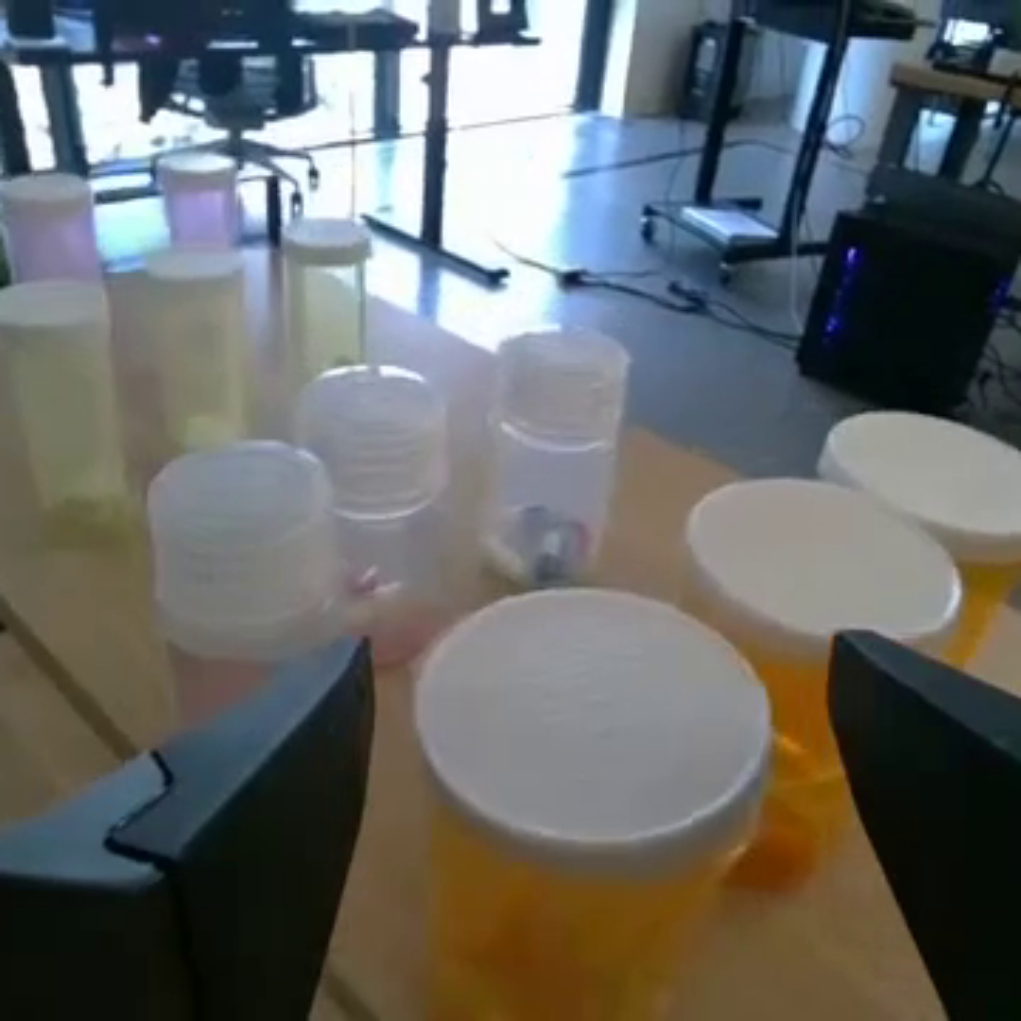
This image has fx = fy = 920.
Edge to edge, the white cap at (588, 696) spans 4 centimetres.
Of the bottle at (562, 367) and the white cap at (588, 696), nearest the camera position is the white cap.
